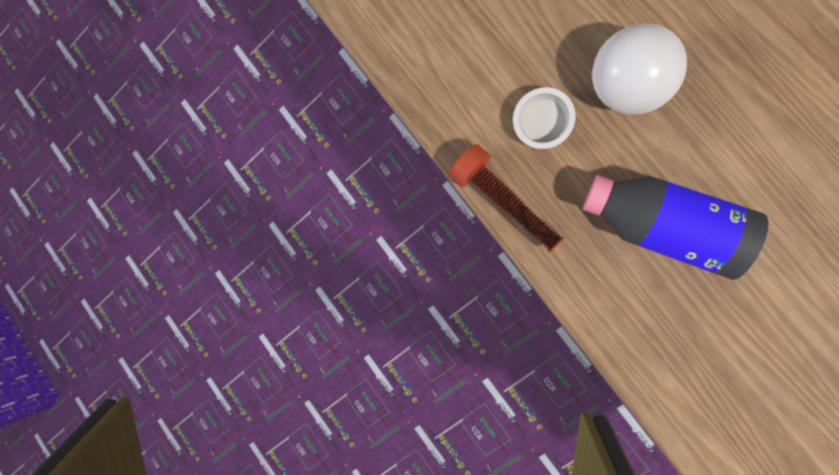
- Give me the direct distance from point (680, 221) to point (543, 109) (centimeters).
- 15cm
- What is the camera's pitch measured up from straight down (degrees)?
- 15 deg
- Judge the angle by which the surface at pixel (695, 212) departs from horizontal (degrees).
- 20 deg
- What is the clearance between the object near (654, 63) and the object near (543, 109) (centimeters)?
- 2cm
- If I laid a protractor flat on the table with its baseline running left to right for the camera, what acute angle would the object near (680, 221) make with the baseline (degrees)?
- 21 deg
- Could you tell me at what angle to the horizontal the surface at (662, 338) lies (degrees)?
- 0 deg
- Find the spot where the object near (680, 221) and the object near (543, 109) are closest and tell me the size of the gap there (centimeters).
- 4cm
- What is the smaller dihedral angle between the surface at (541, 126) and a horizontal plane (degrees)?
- 0 deg
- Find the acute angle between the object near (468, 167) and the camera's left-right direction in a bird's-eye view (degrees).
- 43 deg
